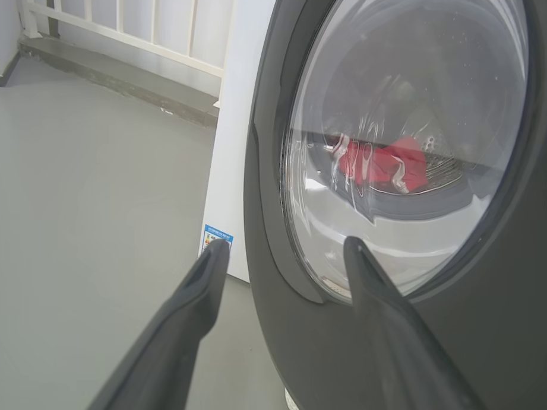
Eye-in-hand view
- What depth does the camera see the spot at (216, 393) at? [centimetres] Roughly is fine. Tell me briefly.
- The spot at (216, 393) lies at roughly 49 centimetres from the camera.
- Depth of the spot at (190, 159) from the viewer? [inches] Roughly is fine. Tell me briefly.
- The spot at (190, 159) lies at roughly 41 inches from the camera.
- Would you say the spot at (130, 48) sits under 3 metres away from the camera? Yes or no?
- yes
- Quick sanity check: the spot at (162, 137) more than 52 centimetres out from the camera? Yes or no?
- yes
